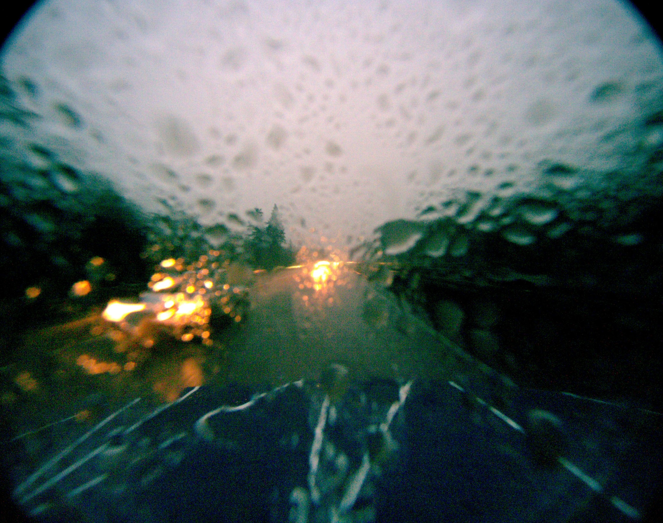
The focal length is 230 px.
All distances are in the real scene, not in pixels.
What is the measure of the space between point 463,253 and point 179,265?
65137mm

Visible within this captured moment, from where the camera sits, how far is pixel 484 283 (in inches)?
261

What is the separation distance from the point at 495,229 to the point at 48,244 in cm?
6368

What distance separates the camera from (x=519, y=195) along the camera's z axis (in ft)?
141

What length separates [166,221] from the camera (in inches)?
2893

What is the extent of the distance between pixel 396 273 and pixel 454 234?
5229 centimetres

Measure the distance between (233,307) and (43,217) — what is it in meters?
30.1

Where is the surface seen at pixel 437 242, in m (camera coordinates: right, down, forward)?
(30.47, -6.19, 67.86)

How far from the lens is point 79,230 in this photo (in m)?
30.4

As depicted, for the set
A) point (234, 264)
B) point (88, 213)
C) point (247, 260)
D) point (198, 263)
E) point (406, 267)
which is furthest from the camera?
point (247, 260)

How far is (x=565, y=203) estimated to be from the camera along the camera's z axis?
41403 millimetres

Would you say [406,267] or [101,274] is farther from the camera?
[101,274]

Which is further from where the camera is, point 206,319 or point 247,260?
point 247,260

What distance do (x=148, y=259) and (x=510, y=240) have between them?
64.6 meters

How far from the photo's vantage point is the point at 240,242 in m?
76.7

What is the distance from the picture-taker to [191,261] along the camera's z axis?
48.4 metres

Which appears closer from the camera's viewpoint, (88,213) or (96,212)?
(96,212)

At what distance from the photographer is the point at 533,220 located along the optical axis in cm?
3846

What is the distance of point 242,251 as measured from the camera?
7648 centimetres

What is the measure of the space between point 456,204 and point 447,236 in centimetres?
802

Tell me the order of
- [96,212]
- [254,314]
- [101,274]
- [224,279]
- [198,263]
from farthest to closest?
[198,263] → [96,212] → [101,274] → [254,314] → [224,279]

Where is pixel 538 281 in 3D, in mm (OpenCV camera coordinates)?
(4011, 344, 4537)

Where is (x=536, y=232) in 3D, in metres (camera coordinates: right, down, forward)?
(33.78, -5.32, 38.64)
